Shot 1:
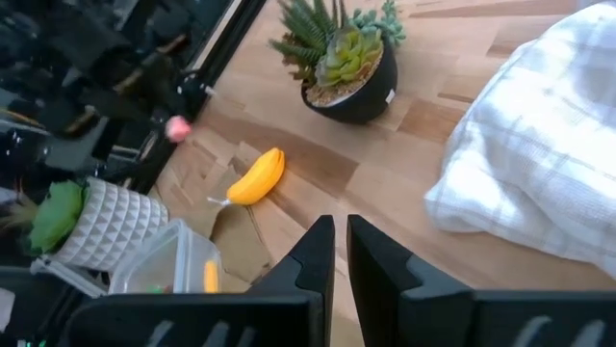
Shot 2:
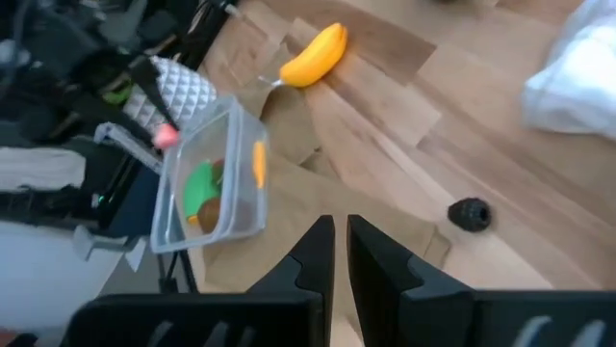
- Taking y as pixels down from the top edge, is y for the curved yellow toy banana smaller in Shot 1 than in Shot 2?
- No
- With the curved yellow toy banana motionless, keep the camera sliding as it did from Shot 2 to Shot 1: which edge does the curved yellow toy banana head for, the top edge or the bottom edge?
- The bottom edge
